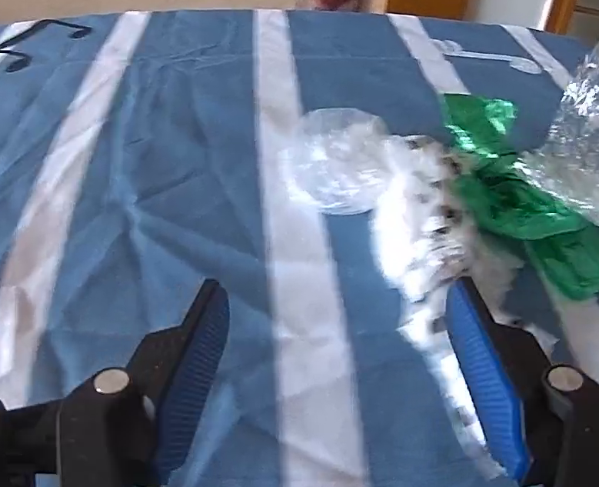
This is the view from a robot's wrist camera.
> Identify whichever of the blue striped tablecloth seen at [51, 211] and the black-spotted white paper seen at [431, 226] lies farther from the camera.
The blue striped tablecloth
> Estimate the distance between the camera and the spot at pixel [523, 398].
7.0 cm
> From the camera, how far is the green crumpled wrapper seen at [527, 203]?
21.7 cm
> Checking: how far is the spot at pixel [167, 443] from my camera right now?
7.4 cm
